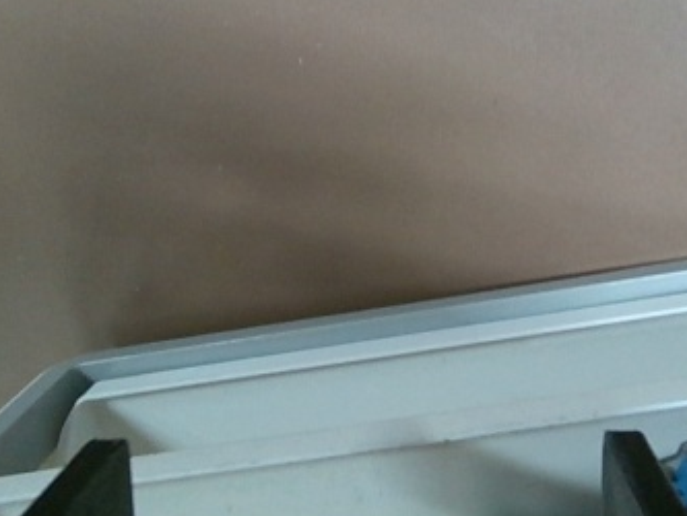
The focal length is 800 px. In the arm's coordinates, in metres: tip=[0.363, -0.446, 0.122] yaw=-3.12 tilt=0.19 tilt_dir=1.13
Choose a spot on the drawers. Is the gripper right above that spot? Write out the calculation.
Drawers: at (438, 490)
Going straight down, the gripper lands at: (423, 236)
Offset right in the picture ≈ 0.011 m
Offset up in the picture ≈ -0.034 m
Picture right, in the arm's axes = (cos(yaw), sin(yaw)) = (cos(-3.12), sin(-3.12)) = (-1.000, -0.022)
Picture up, in the arm's axes = (-sin(yaw), cos(yaw)) = (0.022, -1.000)
Move = offset right × picture right + offset up × picture up = 0.011 × (-1.000, -0.022) + (-0.034) × (0.022, -1.000) = (-0.012, 0.034) m
Target = tip + move = (0.363, -0.446) + (-0.012, 0.034) = (0.351, -0.412) m
Length of the move = √((-0.012)² + 0.034²) = 0.036 m
Lined up (within 0.02 m)? 0.036 ≥ 0.02, so no
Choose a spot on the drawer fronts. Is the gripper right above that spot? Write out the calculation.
Drawer fronts: at (376, 469)
Going straight down, the gripper lands at: (423, 236)
Offset right in the picture ≈ -0.005 m
Offset up in the picture ≈ -0.029 m
Picture right, in the arm's axes = (cos(yaw), sin(yaw)) = (cos(-3.12), sin(-3.12)) = (-1.000, -0.022)
Picture up, in the arm's axes = (-sin(yaw), cos(yaw)) = (0.022, -1.000)
Move = offset right × picture right + offset up × picture up = -0.005 × (-1.000, -0.022) + (-0.029) × (0.022, -1.000) = (0.004, 0.029) m
Target = tip + move = (0.363, -0.446) + (0.004, 0.029) = (0.367, -0.417) m
Length of the move = √(0.004² + 0.029²) = 0.029 m
Lined up (within 0.02 m)? 0.029 ≥ 0.02, so no
